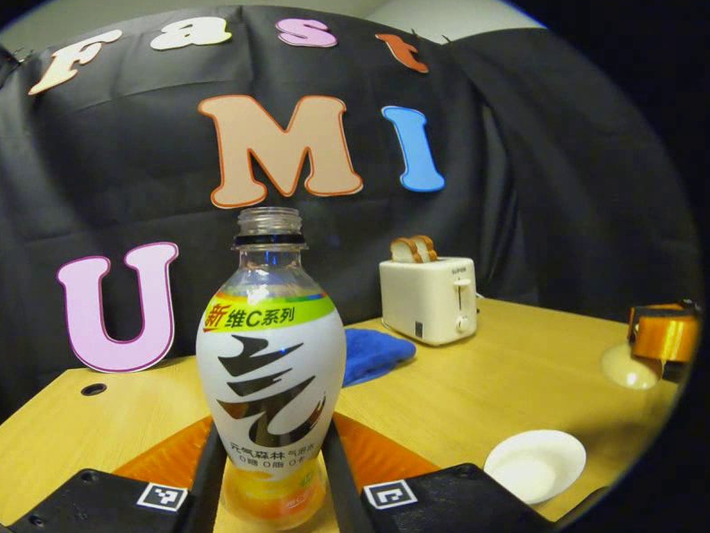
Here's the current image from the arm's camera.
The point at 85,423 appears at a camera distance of 7.9 inches.
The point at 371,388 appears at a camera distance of 14.3 inches.
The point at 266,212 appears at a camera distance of 4.1 inches.
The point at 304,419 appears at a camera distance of 3.5 inches.
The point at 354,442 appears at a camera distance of 4.0 inches.
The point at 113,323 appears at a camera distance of 16.5 inches.
